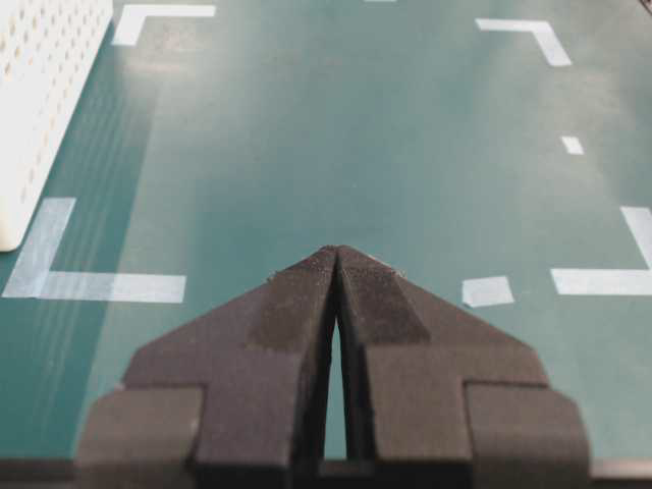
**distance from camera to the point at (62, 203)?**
The point at (62, 203) is at a depth of 36.3 centimetres.

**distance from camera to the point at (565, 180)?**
The point at (565, 180) is at a depth of 40.6 centimetres.

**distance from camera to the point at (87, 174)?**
The point at (87, 174) is at a depth of 38.1 centimetres.

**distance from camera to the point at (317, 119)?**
The point at (317, 119) is at a depth of 43.3 centimetres.

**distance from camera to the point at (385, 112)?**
The point at (385, 112) is at a depth of 44.3 centimetres.

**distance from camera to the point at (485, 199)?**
The point at (485, 199) is at a depth of 38.8 centimetres.

